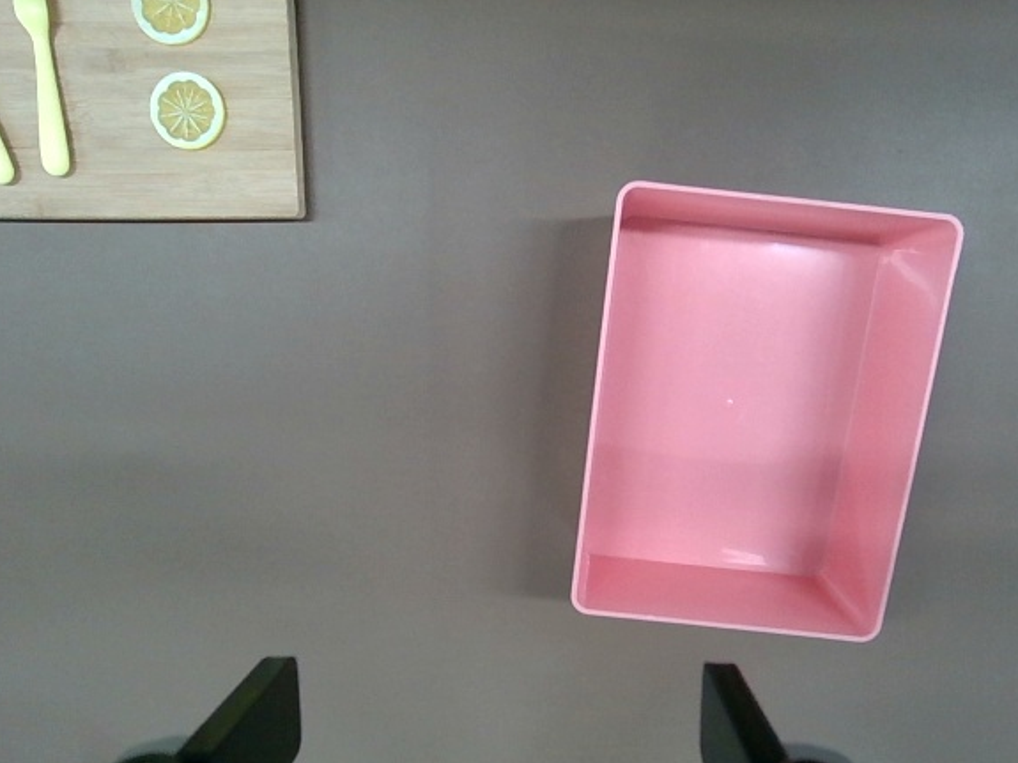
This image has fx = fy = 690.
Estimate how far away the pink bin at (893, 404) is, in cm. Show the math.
Physical span ≈ 32.5 cm
Edges: (742, 629), (791, 198)
Span in the image = √((791 − 742)² + (629 − 198)²) = 434 px
Distance = focal length × physical span / span in the image = 690 × 32.5 / 434 = 51.7 cm
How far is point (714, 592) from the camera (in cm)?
57.9
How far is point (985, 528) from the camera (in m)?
0.611
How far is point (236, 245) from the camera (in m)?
0.583
